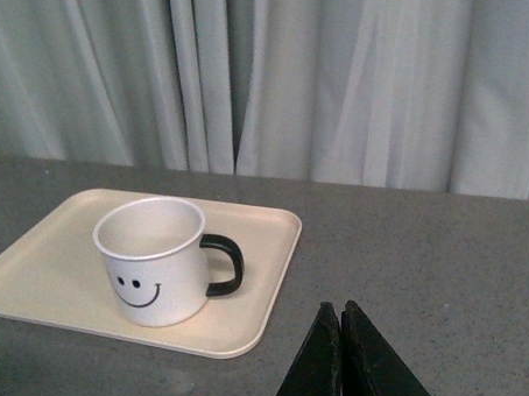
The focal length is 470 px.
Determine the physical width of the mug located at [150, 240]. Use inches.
3.9 inches

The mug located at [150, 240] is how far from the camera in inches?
17.6 inches

